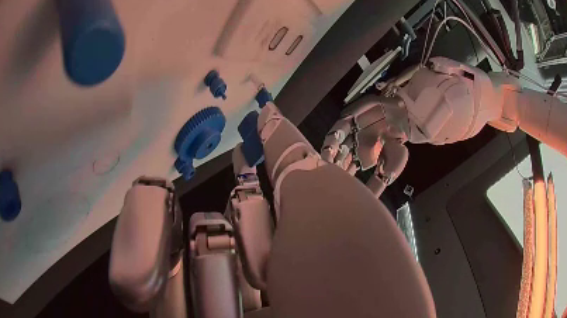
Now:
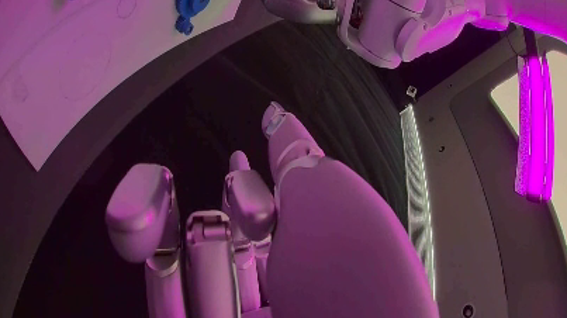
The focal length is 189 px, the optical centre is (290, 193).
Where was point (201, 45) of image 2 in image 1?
[205, 167]
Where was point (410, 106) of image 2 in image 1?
[406, 204]
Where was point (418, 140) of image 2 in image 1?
[414, 240]
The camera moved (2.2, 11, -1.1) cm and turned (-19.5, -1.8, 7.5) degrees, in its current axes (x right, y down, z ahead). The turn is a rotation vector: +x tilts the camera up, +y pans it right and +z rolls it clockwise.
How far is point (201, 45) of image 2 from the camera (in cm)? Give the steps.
Same point in image 1: (205, 167)
Lens distortion: too large to triangulate
Depth: about 30.4 cm
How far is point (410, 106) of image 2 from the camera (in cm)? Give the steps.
Same point in image 1: (406, 204)
Lens distortion: too large to triangulate
Depth: about 260.6 cm
